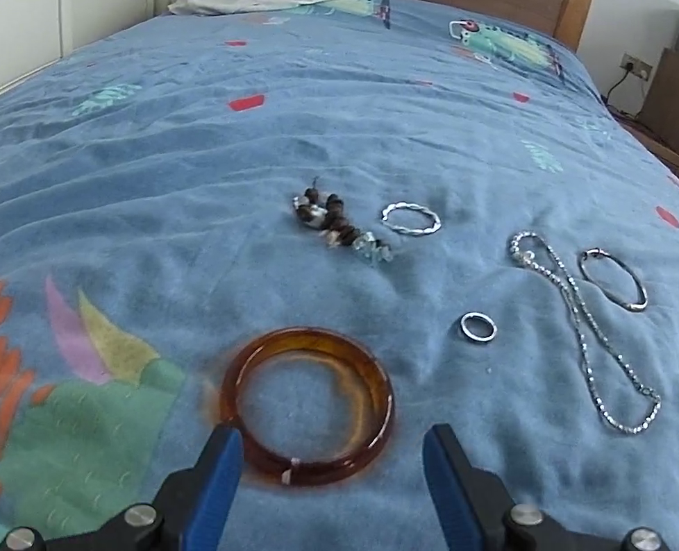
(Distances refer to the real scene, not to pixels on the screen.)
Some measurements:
### Please determine how far apart the point at x=426, y=321 and the point at x=502, y=1 are. No need to be exact.
67 inches

### The point at x=426, y=321: more than 15 inches from the lens or not? True or false?
False

### From the camera, how far is the point at x=303, y=148? No need to be exact.
14 inches

### Tell me the distance between the point at x=441, y=240 and the point at x=53, y=167. No need to be exact.
12 inches

### Along the viewing direction, how far away is the point at x=441, y=240? No need to be exact.
11 inches

### How far does the camera sit from the point at x=502, y=1? No need to be exact.
54 inches

### Is the point at x=96, y=55 more than 10 inches from where the picture was taken? True or false?
True

### Using depth, how far is the point at x=96, y=55 from the point at x=621, y=205? No need to be exact.
35 inches

